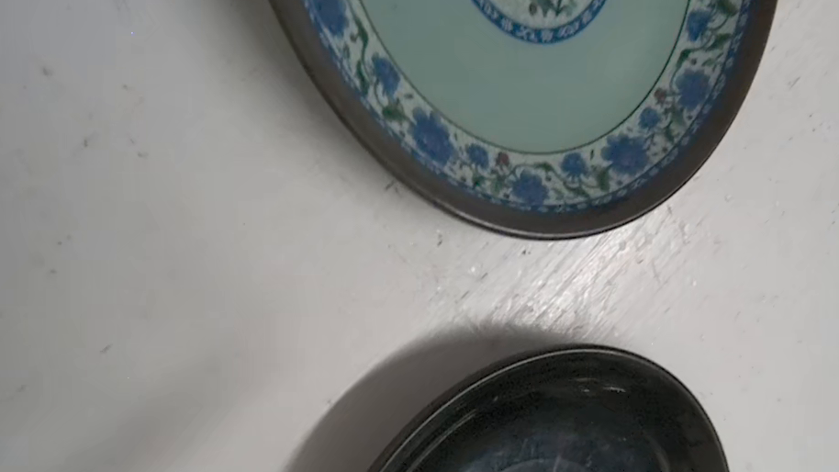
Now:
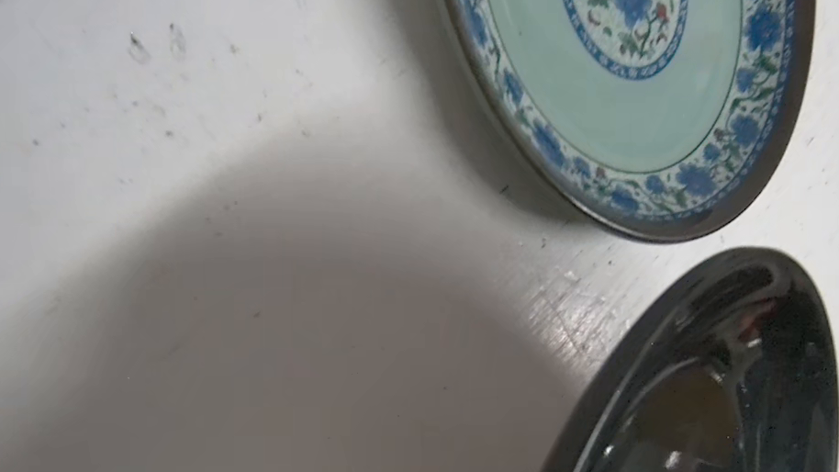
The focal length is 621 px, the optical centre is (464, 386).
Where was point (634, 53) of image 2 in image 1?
[549, 11]
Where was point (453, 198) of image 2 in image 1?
[325, 203]
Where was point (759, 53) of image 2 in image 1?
out of view
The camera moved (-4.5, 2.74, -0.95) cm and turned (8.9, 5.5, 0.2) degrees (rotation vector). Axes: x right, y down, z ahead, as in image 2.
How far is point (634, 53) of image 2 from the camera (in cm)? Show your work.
Same point in image 1: (549, 11)
Lens distortion: small, but non-square pixels can throw off triangulation
Estimated depth ≈ 18.6 cm
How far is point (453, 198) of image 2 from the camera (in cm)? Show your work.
Same point in image 1: (325, 203)
Lens distortion: small, but non-square pixels can throw off triangulation
Estimated depth ≈ 15.9 cm
